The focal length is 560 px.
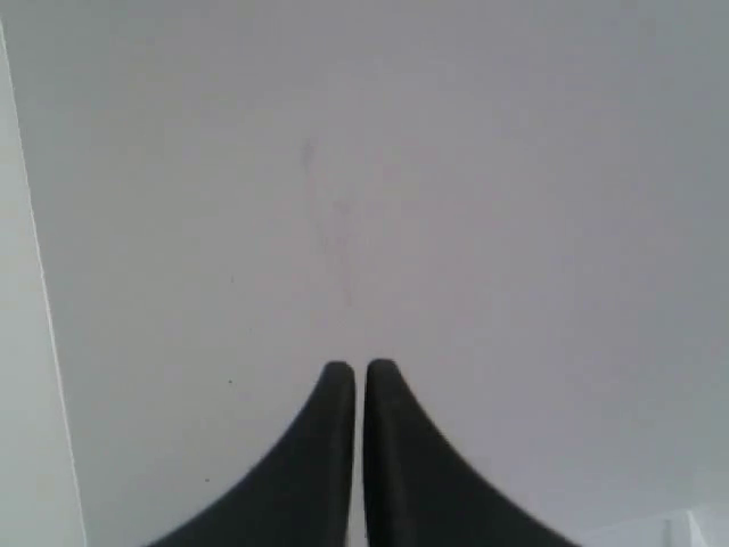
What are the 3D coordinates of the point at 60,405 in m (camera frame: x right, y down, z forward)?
(-0.569, 0.293, 1.069)

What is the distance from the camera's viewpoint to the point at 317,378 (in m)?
0.85

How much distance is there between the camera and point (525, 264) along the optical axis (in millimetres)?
741

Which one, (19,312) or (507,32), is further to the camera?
(19,312)

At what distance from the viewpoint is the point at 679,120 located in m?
0.68

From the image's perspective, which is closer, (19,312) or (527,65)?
(527,65)

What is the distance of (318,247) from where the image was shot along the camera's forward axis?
2.856ft

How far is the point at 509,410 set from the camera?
29.08 inches

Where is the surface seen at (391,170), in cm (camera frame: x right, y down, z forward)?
(4.2, -11.7, 83.1)

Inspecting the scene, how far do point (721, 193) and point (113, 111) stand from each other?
3.141 ft

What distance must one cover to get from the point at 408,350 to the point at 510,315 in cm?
15.4

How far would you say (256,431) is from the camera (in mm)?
892

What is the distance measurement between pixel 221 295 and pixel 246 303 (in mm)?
51

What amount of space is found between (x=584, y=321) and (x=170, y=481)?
71.4 centimetres

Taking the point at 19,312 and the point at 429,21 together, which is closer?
the point at 429,21

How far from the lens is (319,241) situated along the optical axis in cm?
87.0

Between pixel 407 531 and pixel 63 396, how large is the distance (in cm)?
116.2

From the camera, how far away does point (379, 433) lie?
0.09 metres

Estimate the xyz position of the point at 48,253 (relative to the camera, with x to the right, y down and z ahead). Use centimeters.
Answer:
(-59.5, 0.8, 107.3)

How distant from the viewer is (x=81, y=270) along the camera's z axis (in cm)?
104.1

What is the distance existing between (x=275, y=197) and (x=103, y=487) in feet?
1.98
